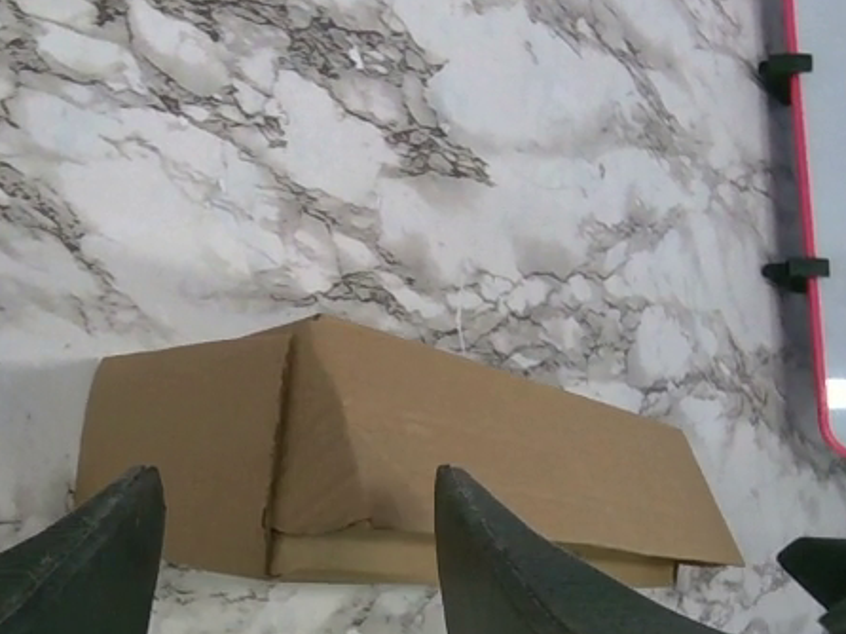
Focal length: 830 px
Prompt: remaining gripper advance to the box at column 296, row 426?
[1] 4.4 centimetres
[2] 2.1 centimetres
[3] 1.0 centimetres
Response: [2]

